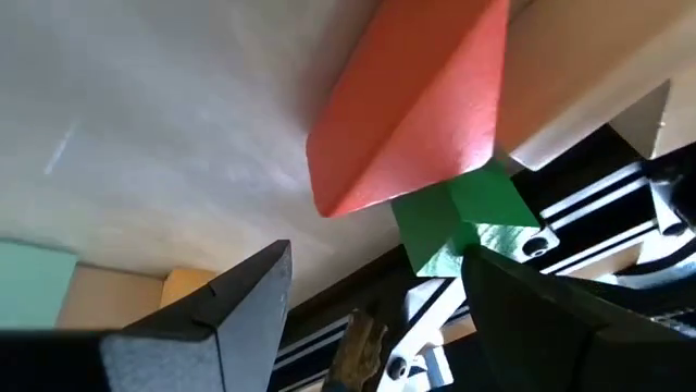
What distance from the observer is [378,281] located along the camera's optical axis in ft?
0.555

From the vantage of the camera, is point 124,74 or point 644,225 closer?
point 124,74

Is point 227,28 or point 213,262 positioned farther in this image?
point 213,262

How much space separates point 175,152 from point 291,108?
0.125 ft

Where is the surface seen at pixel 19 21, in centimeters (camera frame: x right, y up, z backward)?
(-6.8, 3.6, -7.3)

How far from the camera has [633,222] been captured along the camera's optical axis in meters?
0.139

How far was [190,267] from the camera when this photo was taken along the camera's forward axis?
152 millimetres

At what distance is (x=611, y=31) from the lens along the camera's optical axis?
7.1cm

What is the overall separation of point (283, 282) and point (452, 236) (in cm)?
5.1

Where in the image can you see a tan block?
(186, 285)

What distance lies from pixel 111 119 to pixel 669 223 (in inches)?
7.72

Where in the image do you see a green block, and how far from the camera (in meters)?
(468, 219), 0.103 meters

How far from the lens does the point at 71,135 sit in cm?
9.5

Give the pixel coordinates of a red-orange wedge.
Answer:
(413, 109)

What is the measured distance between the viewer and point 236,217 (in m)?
0.130

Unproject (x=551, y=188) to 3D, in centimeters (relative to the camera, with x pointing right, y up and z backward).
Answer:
(7.6, 0.2, -13.0)

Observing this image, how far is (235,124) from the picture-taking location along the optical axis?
0.325 ft

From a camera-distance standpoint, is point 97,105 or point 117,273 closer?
point 97,105

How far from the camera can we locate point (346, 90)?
0.289 feet

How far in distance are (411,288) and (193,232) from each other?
0.093m
